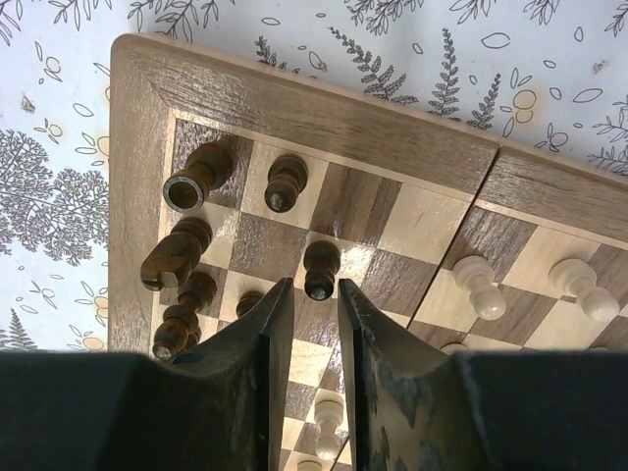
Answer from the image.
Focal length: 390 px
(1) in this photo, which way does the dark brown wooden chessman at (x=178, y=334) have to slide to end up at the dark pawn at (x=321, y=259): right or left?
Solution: right
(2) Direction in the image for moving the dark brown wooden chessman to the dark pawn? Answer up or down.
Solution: up
